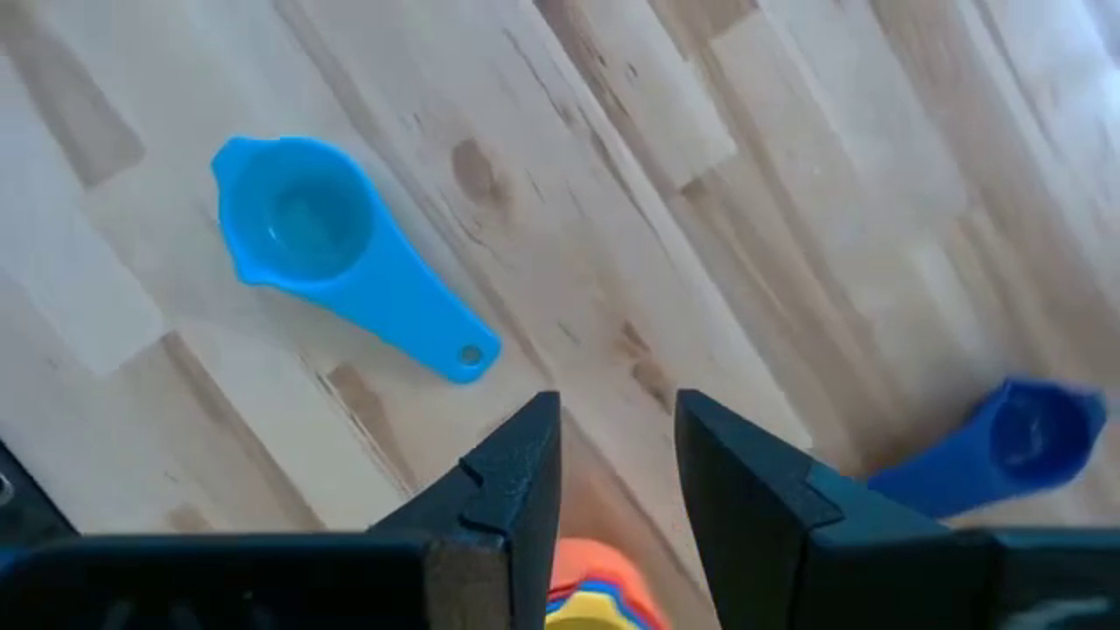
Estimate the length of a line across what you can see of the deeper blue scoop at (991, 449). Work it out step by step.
Physical size ≈ 4.8 cm
Endpoints: (968, 417), (1024, 496)
Apparent size = sqrt((1024 - 968)^2 + (496 - 417)^2) = 97 px
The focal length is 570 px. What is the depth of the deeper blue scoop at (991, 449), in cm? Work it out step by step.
Depth = focal length * physical size / apparent size = 570 * 4.8 / 97 = 28.2 cm
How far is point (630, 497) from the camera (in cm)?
28.0
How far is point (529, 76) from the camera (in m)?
0.259
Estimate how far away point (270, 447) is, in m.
0.268
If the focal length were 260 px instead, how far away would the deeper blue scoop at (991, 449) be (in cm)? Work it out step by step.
Depth = focal length * physical size / apparent size = 260 * 4.8 / 97 = 12.9 cm
